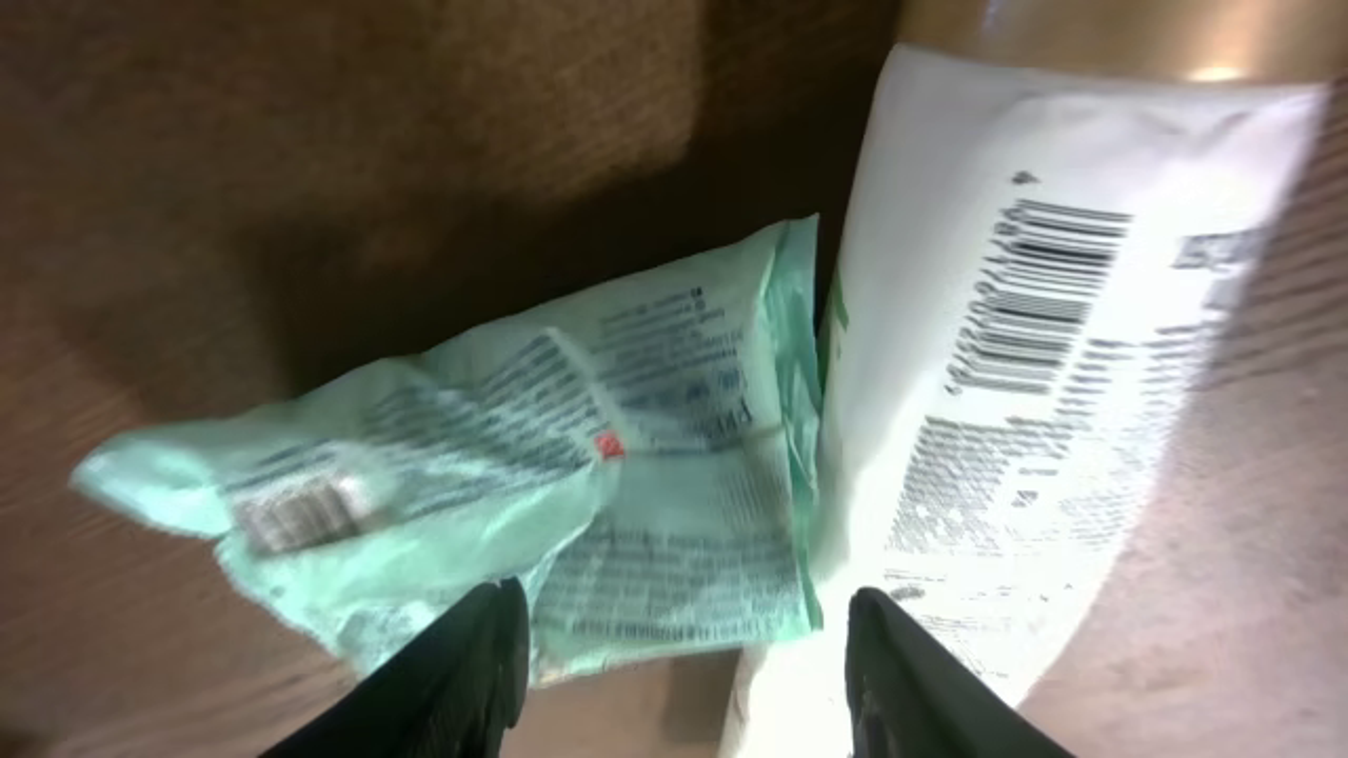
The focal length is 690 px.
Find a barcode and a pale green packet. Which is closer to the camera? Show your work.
Barcode: pixel (1049, 262), depth ≈ 8.0 cm
Pale green packet: pixel (573, 453), depth ≈ 11.7 cm
Compare the depths: 8.0 < 11.7
Closer to the camera: barcode
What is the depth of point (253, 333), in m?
0.134
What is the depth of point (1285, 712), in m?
0.189
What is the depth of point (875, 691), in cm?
7.7
